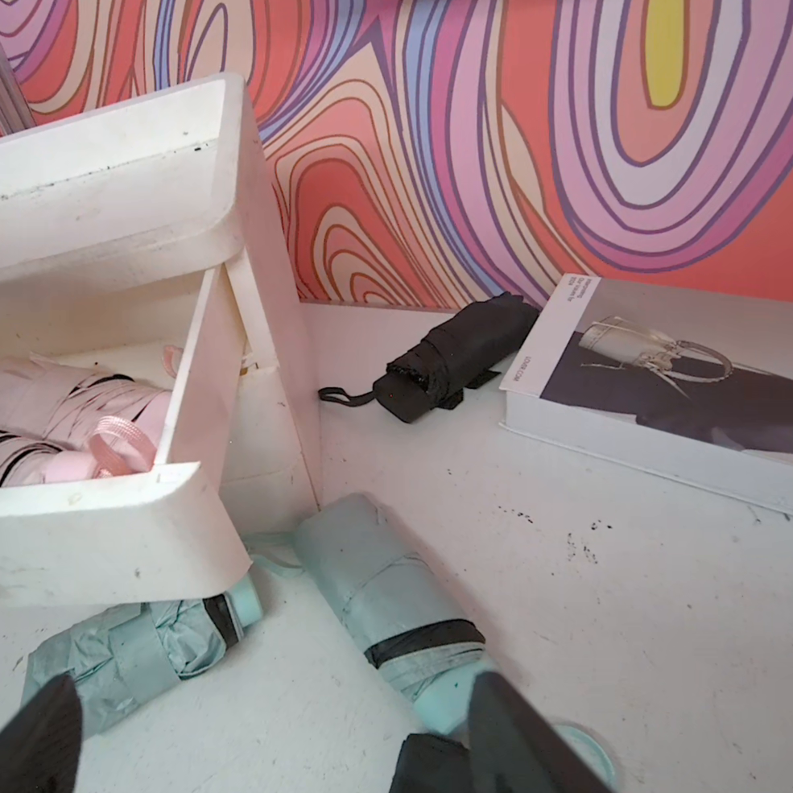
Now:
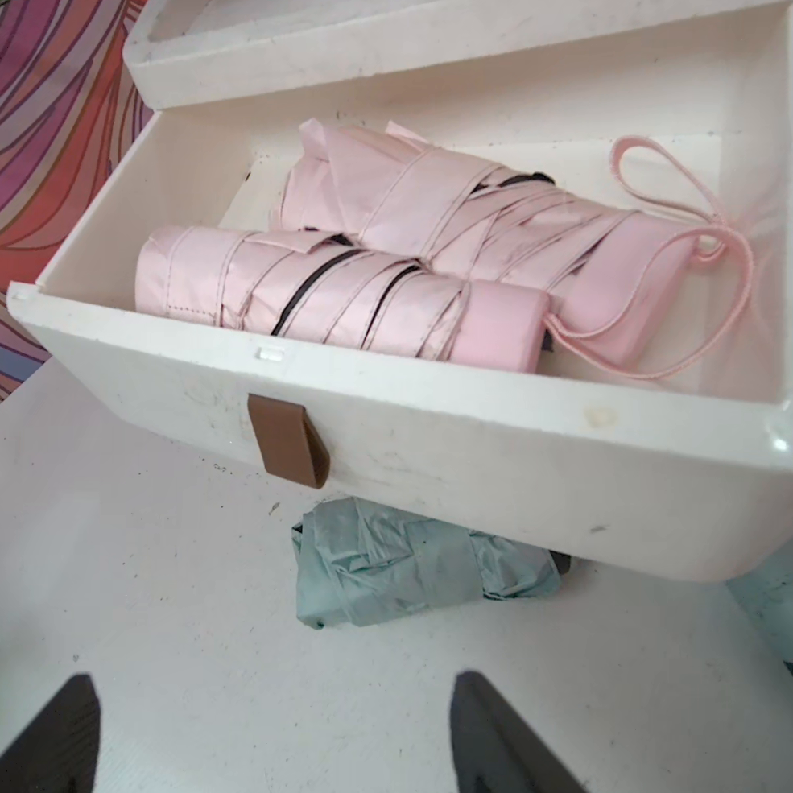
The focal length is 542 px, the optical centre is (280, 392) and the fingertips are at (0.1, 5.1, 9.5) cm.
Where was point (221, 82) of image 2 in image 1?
out of view
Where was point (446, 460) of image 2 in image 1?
[32, 552]
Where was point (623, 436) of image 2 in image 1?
[84, 505]
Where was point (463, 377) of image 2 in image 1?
[10, 493]
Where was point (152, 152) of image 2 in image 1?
out of view
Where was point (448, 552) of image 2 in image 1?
[142, 646]
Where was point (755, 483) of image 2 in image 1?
[148, 514]
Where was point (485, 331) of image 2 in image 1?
[59, 473]
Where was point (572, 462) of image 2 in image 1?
[77, 529]
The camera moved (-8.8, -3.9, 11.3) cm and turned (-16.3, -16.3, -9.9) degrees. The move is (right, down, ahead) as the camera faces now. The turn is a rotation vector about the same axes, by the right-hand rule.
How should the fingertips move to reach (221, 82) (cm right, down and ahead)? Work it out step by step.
In image 1: out of view, so can't triangulate
Depth by eye: about 24.4 cm
Right of the camera: about -2.6 cm
Down from the camera: about -13.0 cm
Offset = (right, down, depth) - fingertips = (-2.6, -13.0, 24.4) - (0.1, 5.1, 9.5) = (-2.7, -18.1, 14.9) cm
Would the fingertips close on that exact spot? no
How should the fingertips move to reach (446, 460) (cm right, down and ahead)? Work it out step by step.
In image 1: (32, 552)
Lens distortion: small
Without the rotation = (32, 552) rotated by (16.3, 16.3, 9.9) degrees = (198, 360)
Shift in x = 198 - 446 = -248 px
Pixels from centre = 198 - 280 = -82 px
Depth = (focal length * move right - pixels from centre * move ahead) / shift = (542 * (-8.8) - (-82) * 11.3) / (-248) = (-4769.6 - (-926.6)) / (-248) = -3843 / (-248) = 15.5 cm
Right of the camera: about 4.8 cm
Down from the camera: about 1.8 cm
Offset = (right, down, depth) - fingertips = (4.8, 1.8, 15.5) - (0.1, 5.1, 9.5) = (4.7, -3.3, 6.0) cm
Would the fingertips close on that exact spot? no
